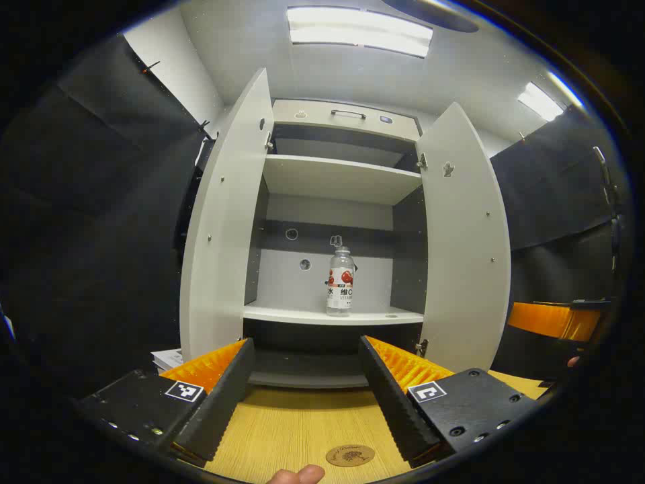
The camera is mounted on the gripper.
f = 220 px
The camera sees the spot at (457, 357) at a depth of 12.5 in.
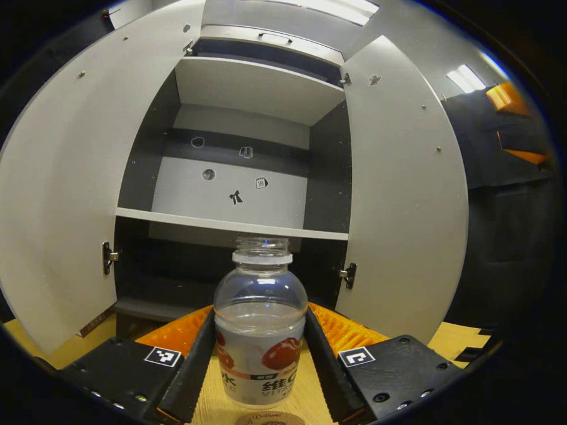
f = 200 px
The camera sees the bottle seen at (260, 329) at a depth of 3.7 in.
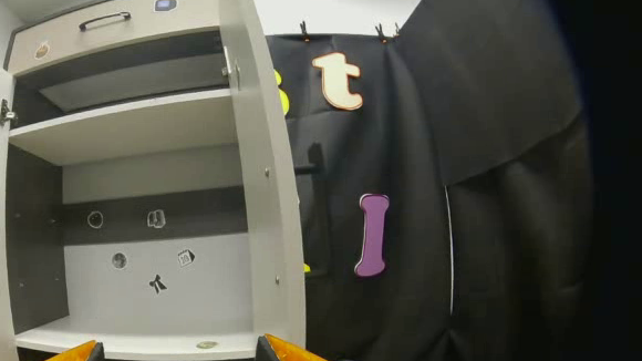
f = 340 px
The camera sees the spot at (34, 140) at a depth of 20.5 in.
